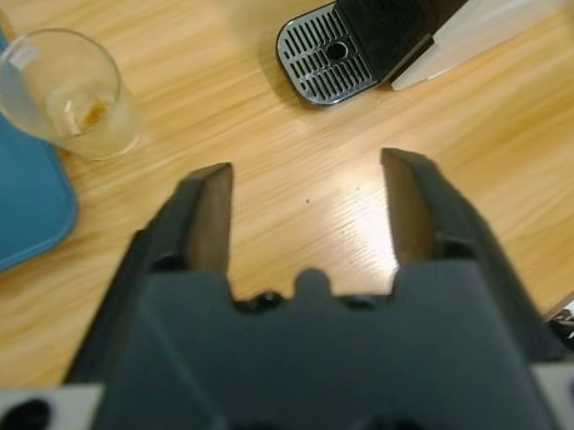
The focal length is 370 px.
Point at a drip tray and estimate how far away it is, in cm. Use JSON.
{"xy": [324, 64], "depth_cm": 33.1}
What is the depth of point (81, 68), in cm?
28.1
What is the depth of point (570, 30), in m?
0.421
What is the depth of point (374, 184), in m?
0.354
